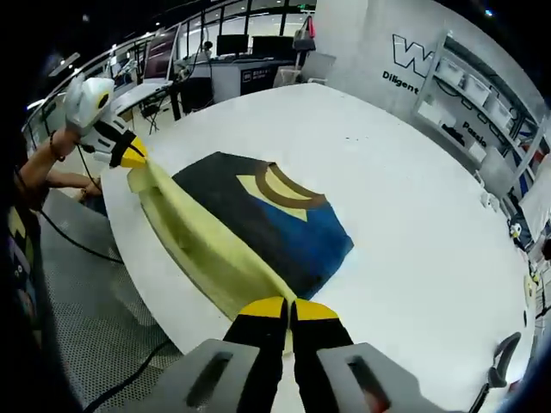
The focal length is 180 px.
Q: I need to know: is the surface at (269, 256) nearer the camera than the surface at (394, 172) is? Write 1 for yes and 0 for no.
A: 1
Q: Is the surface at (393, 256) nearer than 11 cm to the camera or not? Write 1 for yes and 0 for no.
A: 0
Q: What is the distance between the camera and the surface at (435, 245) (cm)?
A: 28.6 cm
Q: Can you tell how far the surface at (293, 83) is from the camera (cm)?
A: 190.8 cm
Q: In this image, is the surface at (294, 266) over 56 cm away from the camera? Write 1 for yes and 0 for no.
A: 0
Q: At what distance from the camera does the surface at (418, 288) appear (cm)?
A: 23.0 cm
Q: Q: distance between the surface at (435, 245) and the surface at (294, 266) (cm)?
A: 30.8 cm
